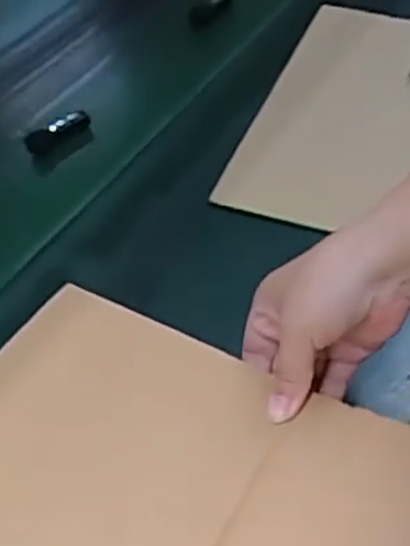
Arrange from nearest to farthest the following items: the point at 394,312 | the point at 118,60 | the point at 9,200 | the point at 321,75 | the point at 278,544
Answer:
the point at 278,544, the point at 394,312, the point at 321,75, the point at 9,200, the point at 118,60

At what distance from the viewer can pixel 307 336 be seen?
404 millimetres

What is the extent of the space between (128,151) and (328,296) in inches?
15.85

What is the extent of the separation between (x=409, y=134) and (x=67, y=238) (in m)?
0.321

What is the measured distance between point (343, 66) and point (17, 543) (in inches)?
20.22

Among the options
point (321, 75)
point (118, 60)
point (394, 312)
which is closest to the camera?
point (394, 312)

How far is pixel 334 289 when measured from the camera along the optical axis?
0.395 metres

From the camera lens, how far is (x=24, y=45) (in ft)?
2.616

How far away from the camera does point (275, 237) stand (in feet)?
1.886

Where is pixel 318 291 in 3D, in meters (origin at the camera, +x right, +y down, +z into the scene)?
(0.060, 0.010, 0.399)

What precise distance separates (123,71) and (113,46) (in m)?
0.072

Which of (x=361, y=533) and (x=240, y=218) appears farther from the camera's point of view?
(x=240, y=218)

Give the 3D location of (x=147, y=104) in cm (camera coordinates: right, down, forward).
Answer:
(-8.6, -25.4, 117.0)

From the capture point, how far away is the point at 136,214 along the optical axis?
2.004ft

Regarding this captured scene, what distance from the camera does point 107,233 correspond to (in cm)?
59.2

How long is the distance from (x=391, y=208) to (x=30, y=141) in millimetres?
382

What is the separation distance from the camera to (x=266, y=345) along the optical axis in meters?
0.452

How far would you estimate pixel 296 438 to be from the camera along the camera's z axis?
0.397 meters

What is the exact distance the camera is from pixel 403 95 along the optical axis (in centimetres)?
70.8

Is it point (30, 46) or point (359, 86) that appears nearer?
point (359, 86)

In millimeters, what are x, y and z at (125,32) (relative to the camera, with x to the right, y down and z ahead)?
(-101, -310, 1001)

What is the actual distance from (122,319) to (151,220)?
0.544 ft

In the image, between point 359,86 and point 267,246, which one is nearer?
point 267,246
